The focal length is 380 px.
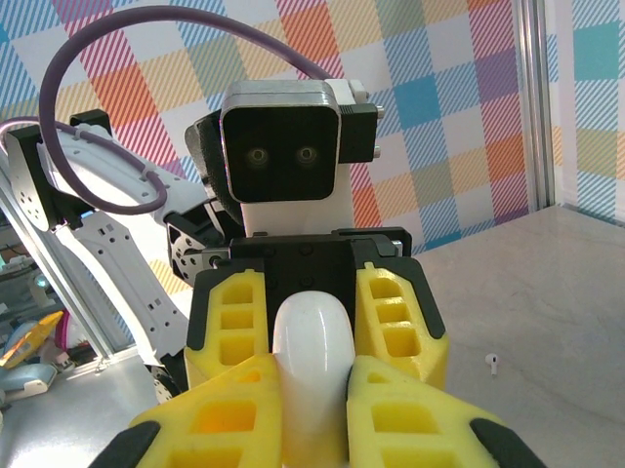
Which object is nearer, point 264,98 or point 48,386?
point 264,98

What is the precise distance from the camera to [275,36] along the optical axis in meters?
0.69

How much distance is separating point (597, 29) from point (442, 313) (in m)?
0.54

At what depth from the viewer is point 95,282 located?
0.78m

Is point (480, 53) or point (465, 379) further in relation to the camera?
point (480, 53)

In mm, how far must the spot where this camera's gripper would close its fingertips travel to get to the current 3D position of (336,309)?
18

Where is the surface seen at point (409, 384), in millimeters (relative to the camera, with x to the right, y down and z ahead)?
(20, 30, 75)

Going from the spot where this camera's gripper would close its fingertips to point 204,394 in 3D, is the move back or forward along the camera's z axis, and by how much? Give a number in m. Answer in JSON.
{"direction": "back", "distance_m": 0.021}

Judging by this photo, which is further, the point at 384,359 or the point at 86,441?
the point at 86,441

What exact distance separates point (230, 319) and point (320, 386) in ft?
0.20

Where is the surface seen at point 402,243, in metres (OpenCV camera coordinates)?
(0.045, 0.004, 0.180)

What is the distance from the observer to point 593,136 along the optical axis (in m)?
0.71

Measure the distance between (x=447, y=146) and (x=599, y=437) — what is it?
580mm

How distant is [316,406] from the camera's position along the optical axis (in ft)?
0.24

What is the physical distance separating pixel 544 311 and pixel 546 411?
180 millimetres

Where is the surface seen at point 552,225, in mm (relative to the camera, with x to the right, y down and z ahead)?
(487, -19, 758)

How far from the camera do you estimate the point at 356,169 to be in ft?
2.60

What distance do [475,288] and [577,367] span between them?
211 millimetres

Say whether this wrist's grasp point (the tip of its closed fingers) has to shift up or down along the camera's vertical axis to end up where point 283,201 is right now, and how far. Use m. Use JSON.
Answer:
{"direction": "up", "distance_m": 0.049}

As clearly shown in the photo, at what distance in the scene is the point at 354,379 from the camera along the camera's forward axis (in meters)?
0.08

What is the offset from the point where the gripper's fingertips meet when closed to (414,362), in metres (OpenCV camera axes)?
(0.030, 0.003, 0.022)

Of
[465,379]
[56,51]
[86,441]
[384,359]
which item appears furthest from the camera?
[56,51]

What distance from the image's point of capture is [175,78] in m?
0.68

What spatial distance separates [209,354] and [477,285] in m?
0.64

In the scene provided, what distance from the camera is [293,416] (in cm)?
6.4

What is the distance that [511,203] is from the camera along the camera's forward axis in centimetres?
88.2

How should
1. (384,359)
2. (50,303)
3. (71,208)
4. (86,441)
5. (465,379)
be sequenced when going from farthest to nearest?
(50,303)
(86,441)
(465,379)
(71,208)
(384,359)
